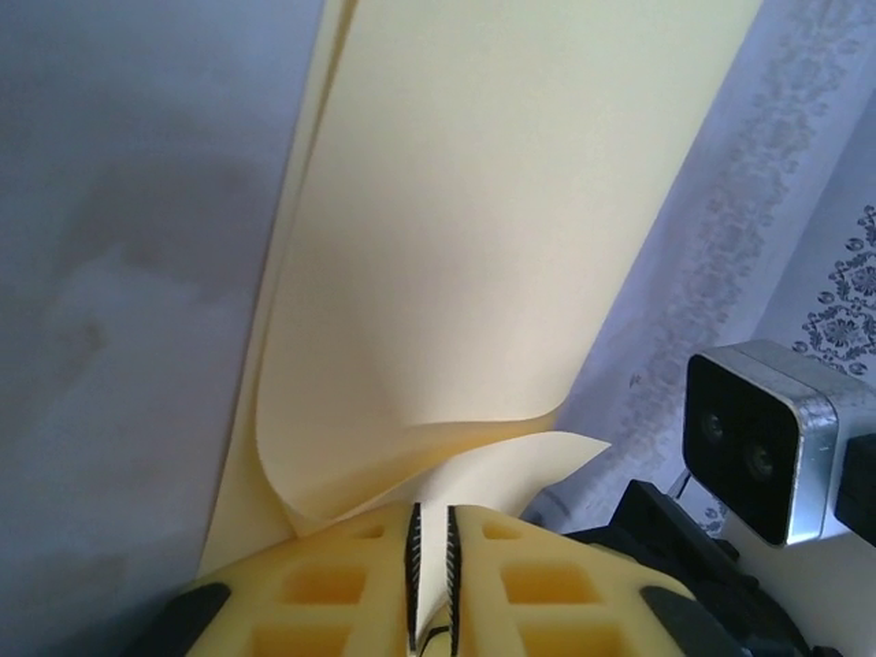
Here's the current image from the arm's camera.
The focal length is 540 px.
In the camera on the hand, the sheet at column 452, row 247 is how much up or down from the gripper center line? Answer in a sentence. To bring the jaws onto the sheet at column 452, row 247 vertically in the wrist view, the gripper should travel 5.0 cm up.
